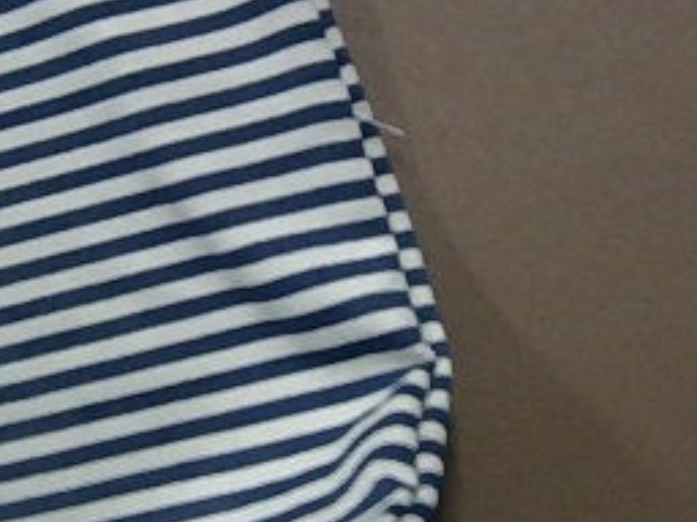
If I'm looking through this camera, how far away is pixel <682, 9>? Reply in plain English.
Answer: From where the picture was taken, pixel <682, 9> is about 19.8 cm away.
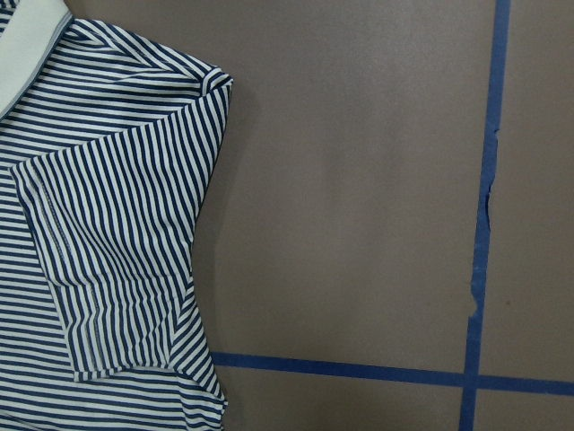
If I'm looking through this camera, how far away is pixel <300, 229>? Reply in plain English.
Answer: From where the picture was taken, pixel <300, 229> is about 29.6 cm away.
